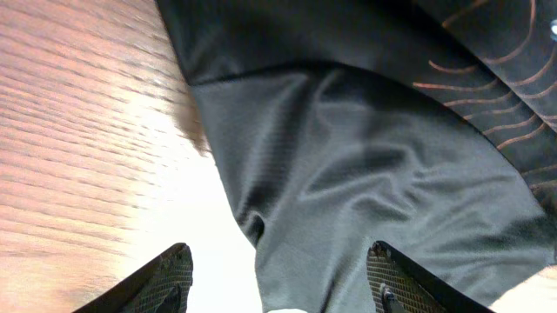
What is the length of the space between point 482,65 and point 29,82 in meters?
0.16

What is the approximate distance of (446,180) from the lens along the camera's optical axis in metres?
0.13

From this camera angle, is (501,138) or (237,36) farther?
(501,138)

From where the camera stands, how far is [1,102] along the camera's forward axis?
94 mm

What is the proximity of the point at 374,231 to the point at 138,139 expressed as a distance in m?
0.12

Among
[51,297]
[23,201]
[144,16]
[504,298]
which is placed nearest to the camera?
[144,16]

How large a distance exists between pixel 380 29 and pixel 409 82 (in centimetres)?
2.5

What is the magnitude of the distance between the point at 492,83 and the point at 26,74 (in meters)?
0.17

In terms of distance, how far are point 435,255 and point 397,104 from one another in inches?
4.02

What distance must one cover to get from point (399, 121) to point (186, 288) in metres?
0.10

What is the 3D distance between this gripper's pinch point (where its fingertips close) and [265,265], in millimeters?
58

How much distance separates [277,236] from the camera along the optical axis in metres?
0.14

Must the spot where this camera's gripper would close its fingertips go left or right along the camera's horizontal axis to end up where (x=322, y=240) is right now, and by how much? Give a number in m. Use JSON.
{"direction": "right", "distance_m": 0.022}

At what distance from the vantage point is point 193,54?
94 millimetres

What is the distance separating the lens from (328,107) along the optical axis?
0.360 feet

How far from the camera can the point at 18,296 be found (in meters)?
0.14

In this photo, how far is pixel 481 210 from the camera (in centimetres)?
14.7

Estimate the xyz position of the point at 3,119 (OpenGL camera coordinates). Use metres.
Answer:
(-0.096, 0.013, -0.097)

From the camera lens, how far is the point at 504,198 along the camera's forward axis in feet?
0.47

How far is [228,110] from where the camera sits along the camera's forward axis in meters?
0.11

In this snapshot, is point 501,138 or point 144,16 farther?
point 501,138

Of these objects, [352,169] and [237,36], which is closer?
[237,36]

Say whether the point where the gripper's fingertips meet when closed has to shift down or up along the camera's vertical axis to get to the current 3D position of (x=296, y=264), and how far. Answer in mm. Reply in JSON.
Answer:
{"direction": "down", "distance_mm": 24}

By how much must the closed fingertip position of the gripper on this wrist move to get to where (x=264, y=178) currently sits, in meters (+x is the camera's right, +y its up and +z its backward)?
(-0.006, 0.025, -0.025)

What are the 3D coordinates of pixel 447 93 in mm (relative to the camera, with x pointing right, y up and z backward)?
(67, 26, -113)

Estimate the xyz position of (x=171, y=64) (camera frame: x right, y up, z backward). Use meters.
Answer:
(-0.037, 0.031, -0.094)

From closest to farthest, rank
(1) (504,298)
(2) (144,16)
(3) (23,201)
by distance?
1. (2) (144,16)
2. (3) (23,201)
3. (1) (504,298)
